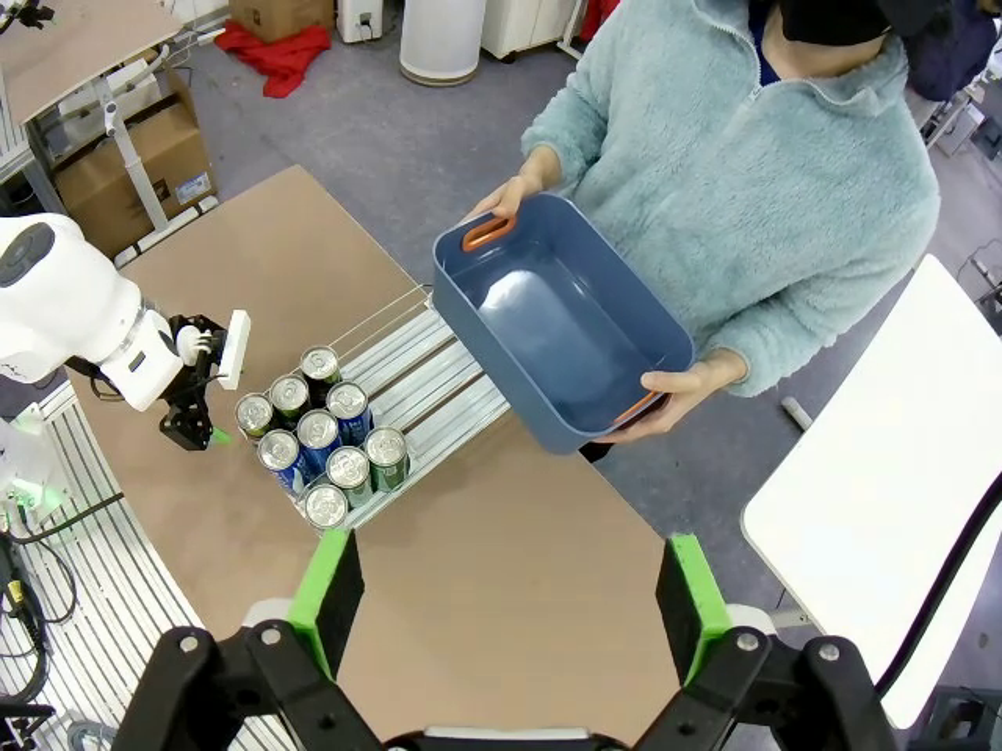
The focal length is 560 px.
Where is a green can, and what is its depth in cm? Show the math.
Position in the image: (387, 454)
Endpoints: (370, 462), (407, 455)
Apparent span = √((407 - 370)² + (462 - 455)²) = 38 px
Real span ≈ 4.6 cm
Depth = focal length · real span / apparent span = 560 · 4.6 / 38 = 67.8 cm
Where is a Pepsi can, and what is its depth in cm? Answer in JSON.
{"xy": [279, 452], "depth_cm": 64.4}
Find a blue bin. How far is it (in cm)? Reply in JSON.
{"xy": [544, 304], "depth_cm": 70.7}
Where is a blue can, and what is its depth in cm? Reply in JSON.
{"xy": [318, 434], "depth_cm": 66.3}
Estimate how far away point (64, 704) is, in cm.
65.3
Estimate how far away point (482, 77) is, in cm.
256.7
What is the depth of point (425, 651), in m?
0.701
